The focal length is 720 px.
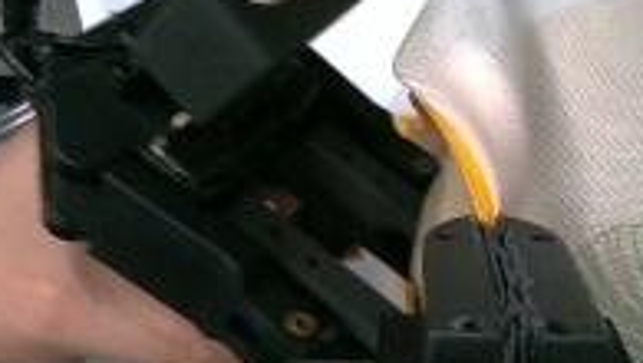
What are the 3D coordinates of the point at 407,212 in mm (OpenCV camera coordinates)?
(21, 8, 171)

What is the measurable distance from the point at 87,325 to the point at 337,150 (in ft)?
0.298

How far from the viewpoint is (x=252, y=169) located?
6.32 inches

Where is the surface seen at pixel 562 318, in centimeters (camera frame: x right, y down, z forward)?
(2.8, 1.6, 8.0)

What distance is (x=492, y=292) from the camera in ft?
0.292

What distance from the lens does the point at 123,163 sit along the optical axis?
148 mm

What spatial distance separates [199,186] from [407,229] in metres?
0.053

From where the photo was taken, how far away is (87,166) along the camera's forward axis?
14.8 centimetres

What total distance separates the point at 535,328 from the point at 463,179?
92 mm

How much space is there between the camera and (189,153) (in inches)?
5.83

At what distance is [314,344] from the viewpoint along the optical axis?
0.146 m

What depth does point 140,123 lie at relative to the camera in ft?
0.494

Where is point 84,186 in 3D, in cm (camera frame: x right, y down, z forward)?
(-4.7, 0.1, 15.1)

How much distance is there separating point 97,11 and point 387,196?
26.5 centimetres

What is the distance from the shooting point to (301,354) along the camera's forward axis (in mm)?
146

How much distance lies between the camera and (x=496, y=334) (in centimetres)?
7.8
